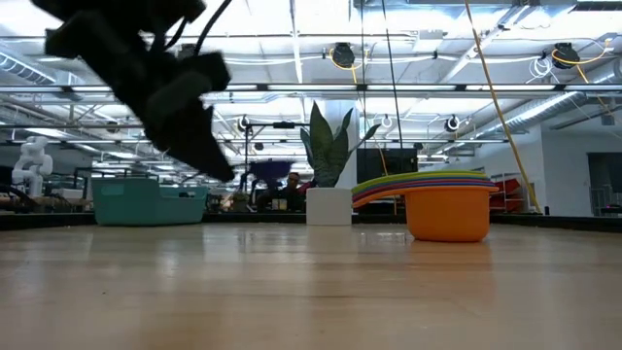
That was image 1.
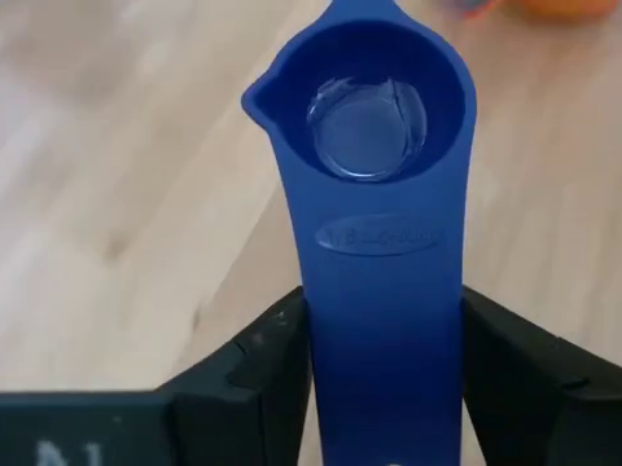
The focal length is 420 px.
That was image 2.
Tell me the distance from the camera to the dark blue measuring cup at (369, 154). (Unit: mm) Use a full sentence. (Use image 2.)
From where the picture was taken, the dark blue measuring cup at (369, 154) is about 96 mm away.
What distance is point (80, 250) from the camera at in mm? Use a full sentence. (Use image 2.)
Point (80, 250) lies at roughly 196 mm from the camera.
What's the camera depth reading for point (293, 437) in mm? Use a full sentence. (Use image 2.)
From where the picture was taken, point (293, 437) is about 80 mm away.
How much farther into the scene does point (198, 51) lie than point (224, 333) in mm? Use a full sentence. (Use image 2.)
Subtracting the depth of point (224, 333) from that of point (198, 51) gives 68 mm.
